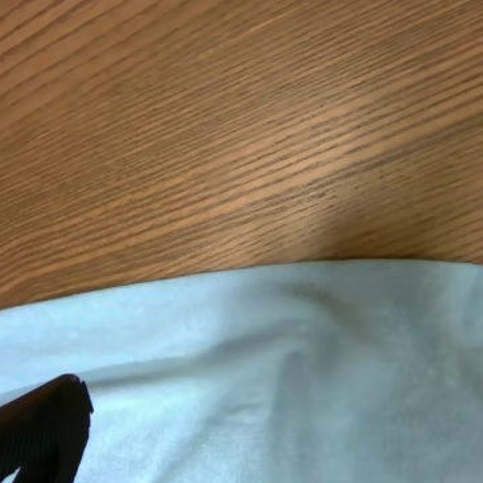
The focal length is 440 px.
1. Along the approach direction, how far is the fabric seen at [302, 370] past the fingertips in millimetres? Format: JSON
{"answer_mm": 105}
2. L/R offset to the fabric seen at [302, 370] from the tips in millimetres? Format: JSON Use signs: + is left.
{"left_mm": -5}
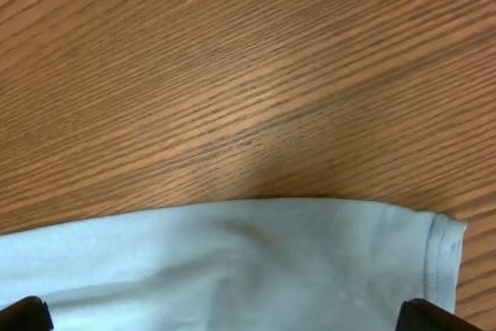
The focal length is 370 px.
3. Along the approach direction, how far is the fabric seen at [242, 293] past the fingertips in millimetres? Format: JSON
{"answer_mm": 105}
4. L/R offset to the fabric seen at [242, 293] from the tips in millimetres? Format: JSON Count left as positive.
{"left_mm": -11}
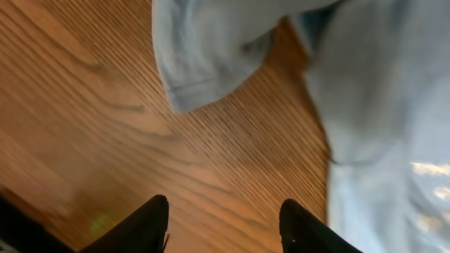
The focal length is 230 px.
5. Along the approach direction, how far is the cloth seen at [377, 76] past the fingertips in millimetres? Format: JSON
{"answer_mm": 60}
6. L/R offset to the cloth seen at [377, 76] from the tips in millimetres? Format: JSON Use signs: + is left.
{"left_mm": -88}
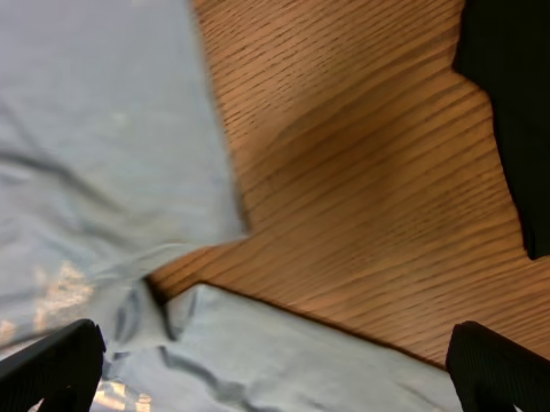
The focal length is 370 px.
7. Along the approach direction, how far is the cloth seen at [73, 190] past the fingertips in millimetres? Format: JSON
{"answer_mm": 177}
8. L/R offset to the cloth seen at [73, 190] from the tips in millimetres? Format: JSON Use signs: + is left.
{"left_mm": 148}
